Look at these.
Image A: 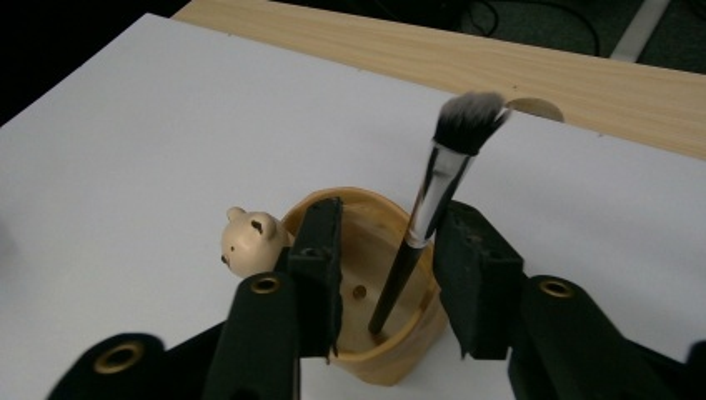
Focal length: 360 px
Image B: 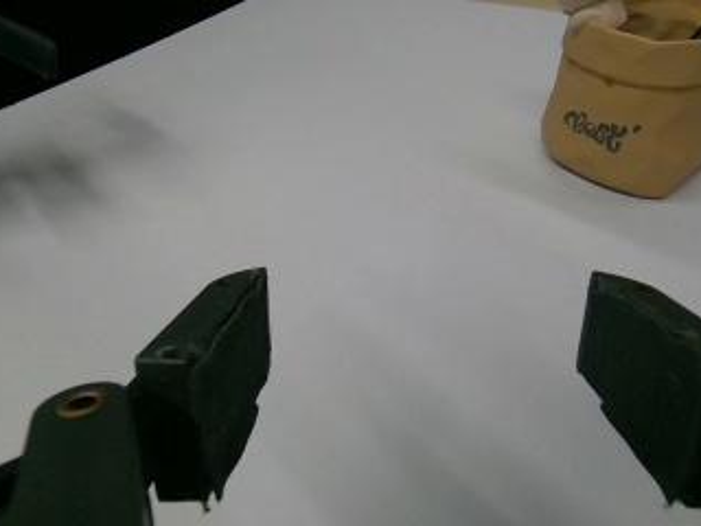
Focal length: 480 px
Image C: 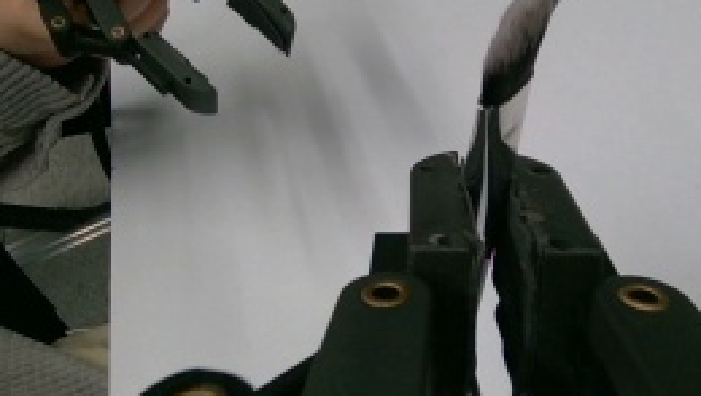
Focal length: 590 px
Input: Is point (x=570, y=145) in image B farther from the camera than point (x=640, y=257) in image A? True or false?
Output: true
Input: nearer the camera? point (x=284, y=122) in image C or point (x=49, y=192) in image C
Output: point (x=284, y=122) in image C
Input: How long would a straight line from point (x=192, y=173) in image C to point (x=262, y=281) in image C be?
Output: around 11.0 cm
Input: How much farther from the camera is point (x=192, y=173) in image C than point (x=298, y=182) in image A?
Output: 11.6 cm
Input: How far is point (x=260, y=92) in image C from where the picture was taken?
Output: around 42.0 cm
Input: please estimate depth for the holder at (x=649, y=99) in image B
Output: around 19.2 cm
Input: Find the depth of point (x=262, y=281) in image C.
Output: around 32.2 cm
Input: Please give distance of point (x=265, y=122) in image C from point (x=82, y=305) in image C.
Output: around 105.4 cm
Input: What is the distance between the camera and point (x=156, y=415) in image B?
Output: around 6.9 cm
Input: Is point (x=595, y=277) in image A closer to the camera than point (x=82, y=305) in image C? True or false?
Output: true
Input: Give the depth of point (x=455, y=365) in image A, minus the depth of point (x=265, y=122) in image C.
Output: -21.5 cm
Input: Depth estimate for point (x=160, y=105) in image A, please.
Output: around 39.1 cm
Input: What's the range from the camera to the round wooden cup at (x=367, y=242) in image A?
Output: around 19.1 cm
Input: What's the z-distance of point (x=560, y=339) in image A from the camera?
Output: around 5.5 cm
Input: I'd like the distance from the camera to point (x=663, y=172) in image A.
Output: around 21.1 cm
